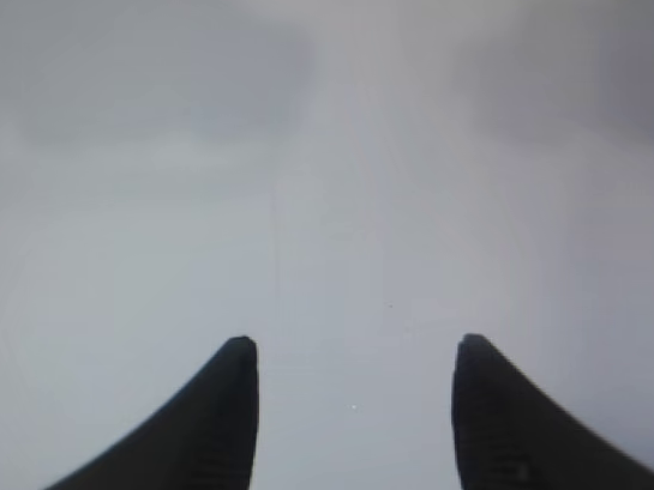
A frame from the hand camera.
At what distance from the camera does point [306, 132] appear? ~0.248 meters
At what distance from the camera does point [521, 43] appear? ~0.243 meters
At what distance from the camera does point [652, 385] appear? ~0.279 meters
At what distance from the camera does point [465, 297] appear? ~0.266 meters
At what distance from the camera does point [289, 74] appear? ~0.242 meters
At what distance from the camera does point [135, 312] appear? ~0.262 meters
